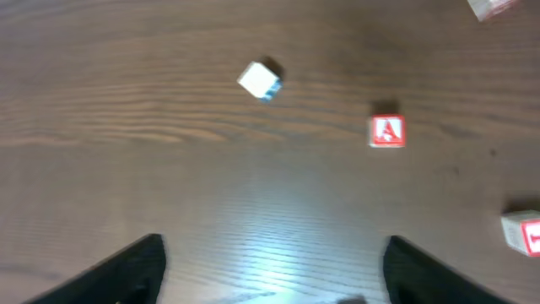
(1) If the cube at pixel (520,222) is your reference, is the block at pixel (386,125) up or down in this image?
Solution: Up
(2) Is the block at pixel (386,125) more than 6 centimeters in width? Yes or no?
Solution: No
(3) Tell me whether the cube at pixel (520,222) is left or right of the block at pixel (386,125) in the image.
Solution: Right
